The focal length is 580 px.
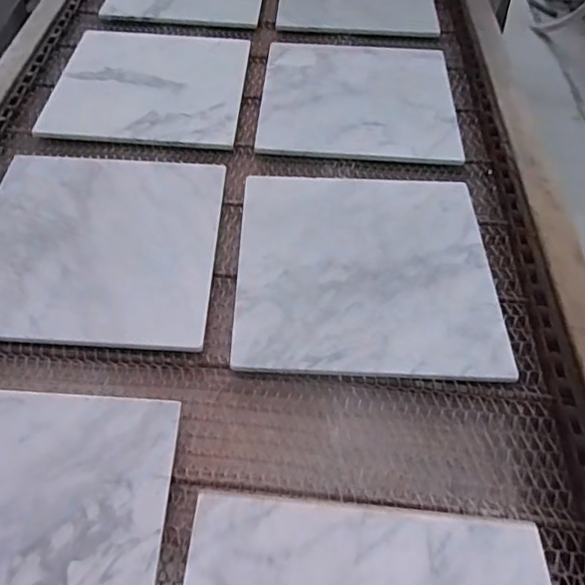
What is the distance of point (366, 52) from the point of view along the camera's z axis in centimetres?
99.8

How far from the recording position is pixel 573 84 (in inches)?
86.21

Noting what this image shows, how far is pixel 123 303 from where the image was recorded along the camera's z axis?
65.2 centimetres

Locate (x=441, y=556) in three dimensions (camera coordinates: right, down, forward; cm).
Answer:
(12.7, 22.5, 51.5)

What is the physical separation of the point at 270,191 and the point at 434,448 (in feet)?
1.249

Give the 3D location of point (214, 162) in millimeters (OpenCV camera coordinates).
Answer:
(-112, -187, 822)

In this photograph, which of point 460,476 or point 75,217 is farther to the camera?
point 75,217

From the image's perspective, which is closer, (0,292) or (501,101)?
(0,292)

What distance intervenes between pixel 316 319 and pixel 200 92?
1.539 feet

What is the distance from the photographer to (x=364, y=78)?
37.03 inches

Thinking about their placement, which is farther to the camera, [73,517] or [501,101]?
[501,101]

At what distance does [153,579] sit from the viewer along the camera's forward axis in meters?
0.489

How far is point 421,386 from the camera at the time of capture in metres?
0.626

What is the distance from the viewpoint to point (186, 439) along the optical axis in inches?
22.68

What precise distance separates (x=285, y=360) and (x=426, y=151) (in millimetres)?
402

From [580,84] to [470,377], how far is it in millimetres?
1991

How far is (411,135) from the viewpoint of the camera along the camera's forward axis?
2.799 feet

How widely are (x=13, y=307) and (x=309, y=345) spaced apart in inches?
13.20

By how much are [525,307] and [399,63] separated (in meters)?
0.496

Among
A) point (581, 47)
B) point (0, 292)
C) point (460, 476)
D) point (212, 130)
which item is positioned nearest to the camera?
point (460, 476)

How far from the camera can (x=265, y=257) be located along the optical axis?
704mm

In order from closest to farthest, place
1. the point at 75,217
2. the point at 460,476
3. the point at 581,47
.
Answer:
the point at 460,476, the point at 75,217, the point at 581,47

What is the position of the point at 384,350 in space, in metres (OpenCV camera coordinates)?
(0.097, 0.061, 0.630)
